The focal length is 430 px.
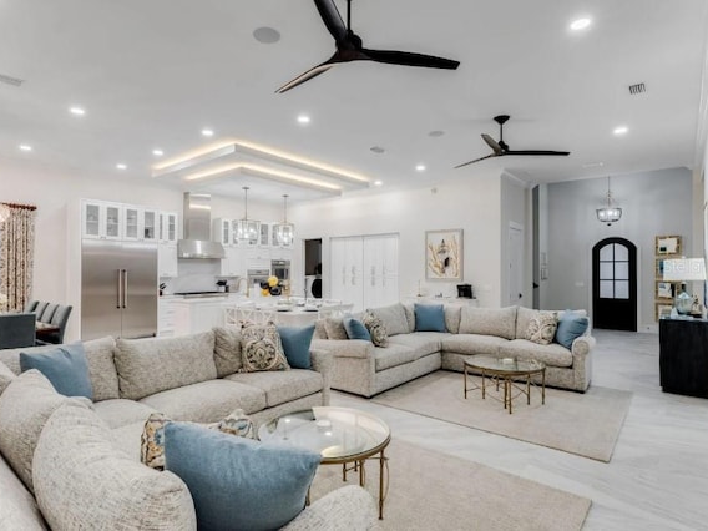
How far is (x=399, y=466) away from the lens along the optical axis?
2.87 meters

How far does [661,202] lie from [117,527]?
10491 millimetres

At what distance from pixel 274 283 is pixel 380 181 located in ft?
9.20

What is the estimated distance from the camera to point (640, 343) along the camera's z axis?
25.5 ft

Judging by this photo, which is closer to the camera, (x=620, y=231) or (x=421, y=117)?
(x=421, y=117)

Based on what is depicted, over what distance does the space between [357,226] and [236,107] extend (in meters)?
5.23

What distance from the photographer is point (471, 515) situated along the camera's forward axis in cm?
234

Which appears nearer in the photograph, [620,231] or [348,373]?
[348,373]

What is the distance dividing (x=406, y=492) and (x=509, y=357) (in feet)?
9.32

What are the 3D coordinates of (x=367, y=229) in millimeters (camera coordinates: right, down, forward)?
(275, -774, 9381)

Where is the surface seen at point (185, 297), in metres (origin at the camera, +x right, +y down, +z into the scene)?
(-3.15, 0.59, 7.91)

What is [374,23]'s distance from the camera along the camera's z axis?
10.2 feet

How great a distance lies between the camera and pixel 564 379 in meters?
4.68

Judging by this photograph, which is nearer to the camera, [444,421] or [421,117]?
[444,421]

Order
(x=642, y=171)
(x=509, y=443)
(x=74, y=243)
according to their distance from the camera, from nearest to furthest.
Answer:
1. (x=509, y=443)
2. (x=74, y=243)
3. (x=642, y=171)

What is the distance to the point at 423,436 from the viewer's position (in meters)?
3.42

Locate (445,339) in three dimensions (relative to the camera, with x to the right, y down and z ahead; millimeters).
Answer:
(1172, 955, 5573)

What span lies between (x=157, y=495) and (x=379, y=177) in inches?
291

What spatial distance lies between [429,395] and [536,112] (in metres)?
3.30

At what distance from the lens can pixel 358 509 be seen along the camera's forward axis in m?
1.34

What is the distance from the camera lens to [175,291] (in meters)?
8.33

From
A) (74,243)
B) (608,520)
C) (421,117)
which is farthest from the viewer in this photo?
(74,243)

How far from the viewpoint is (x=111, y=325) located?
22.9 ft
